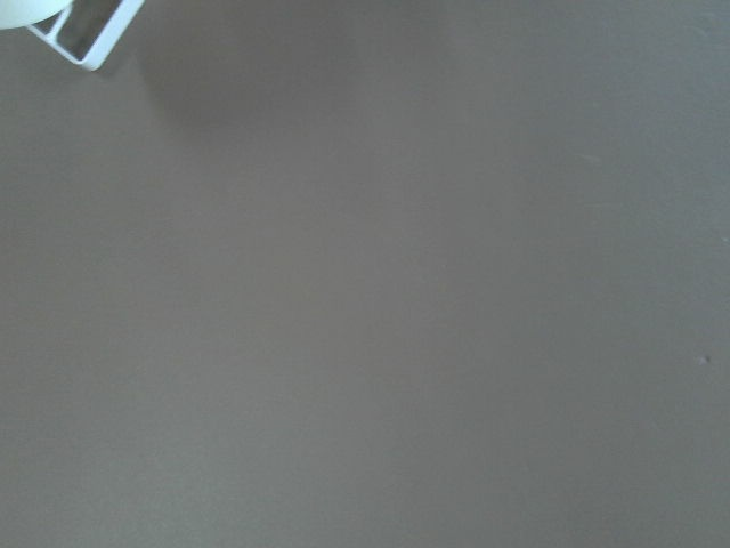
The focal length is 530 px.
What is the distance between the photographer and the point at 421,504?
0.331 metres

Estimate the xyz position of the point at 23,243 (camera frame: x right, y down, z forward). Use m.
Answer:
(-0.213, -0.021, 0.329)

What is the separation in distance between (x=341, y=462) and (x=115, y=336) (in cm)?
16.1

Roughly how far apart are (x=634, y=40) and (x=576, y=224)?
111mm

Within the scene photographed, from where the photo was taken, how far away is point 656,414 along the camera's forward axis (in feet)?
1.054

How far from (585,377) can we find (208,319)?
0.233 m

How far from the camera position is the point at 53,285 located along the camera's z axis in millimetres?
330

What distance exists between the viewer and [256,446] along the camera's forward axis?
333 millimetres

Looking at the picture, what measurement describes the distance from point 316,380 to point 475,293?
111 millimetres

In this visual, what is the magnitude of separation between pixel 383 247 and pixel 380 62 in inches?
4.29

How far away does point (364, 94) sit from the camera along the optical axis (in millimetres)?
315

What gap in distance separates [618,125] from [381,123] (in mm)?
139

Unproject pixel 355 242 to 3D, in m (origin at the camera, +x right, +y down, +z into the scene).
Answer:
(-0.006, -0.021, 0.321)

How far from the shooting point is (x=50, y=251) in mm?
328

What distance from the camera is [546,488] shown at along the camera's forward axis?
1.073 ft

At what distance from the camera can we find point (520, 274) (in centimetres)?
31.9

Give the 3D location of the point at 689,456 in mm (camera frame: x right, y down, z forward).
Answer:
(198, 109, 322)

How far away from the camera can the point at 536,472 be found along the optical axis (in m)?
0.327
